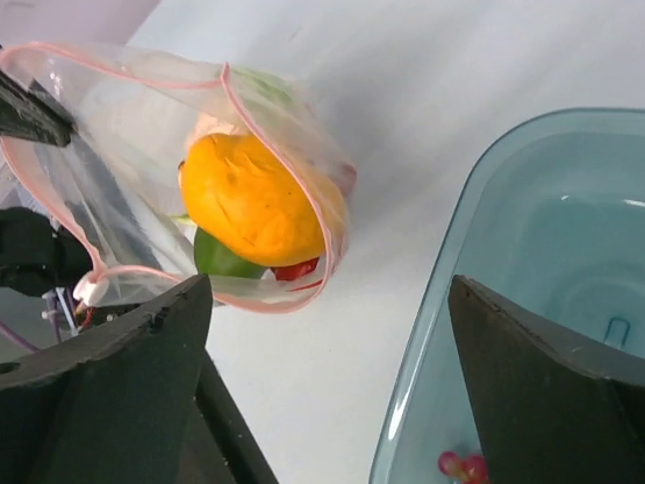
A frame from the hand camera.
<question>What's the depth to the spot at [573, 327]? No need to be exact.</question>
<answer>About 35cm.</answer>
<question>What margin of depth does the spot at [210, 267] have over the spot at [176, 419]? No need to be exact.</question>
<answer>About 14cm.</answer>
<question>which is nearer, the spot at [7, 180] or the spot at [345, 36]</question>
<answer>The spot at [345, 36].</answer>
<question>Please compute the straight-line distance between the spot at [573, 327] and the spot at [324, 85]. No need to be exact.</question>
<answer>About 34cm.</answer>
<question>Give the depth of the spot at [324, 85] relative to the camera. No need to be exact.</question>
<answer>About 50cm.</answer>
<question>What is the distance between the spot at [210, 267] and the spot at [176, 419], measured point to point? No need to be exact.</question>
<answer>About 15cm.</answer>
